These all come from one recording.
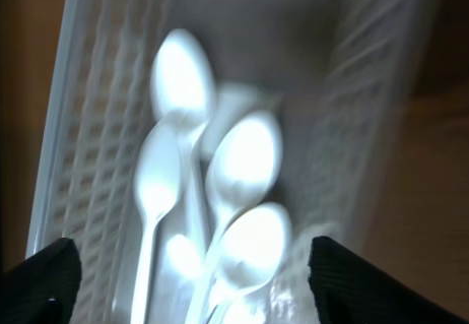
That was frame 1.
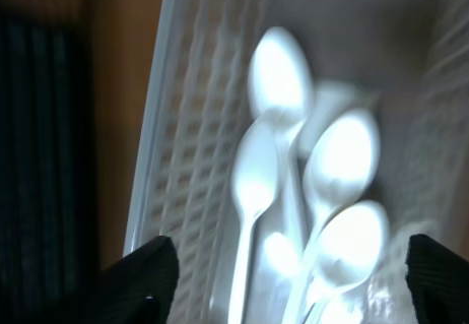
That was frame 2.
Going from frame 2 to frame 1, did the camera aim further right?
yes
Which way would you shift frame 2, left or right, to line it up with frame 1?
left
